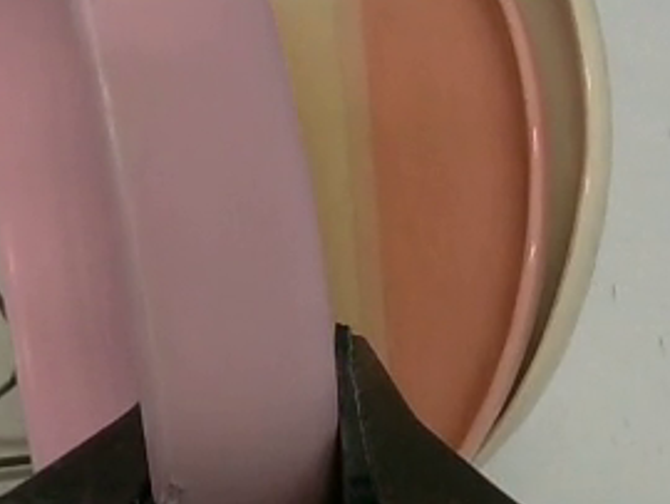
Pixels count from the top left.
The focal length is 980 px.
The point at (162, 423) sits 0.08 m from the camera.
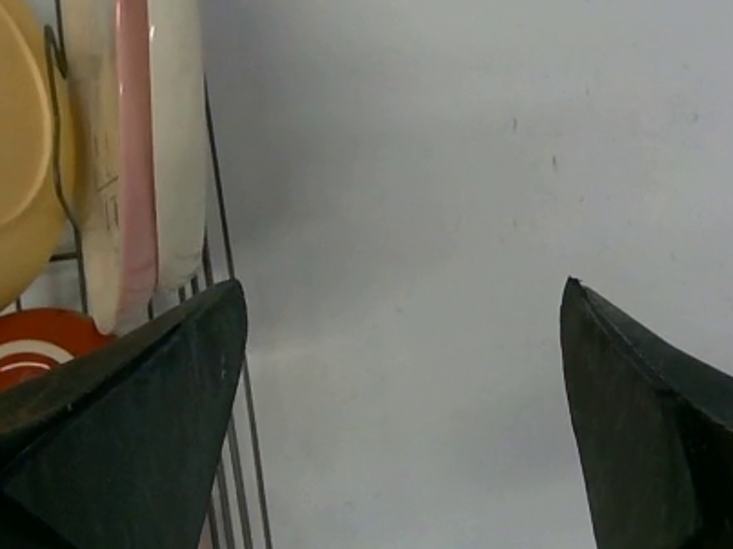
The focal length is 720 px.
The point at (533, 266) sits 0.44 m from the camera.
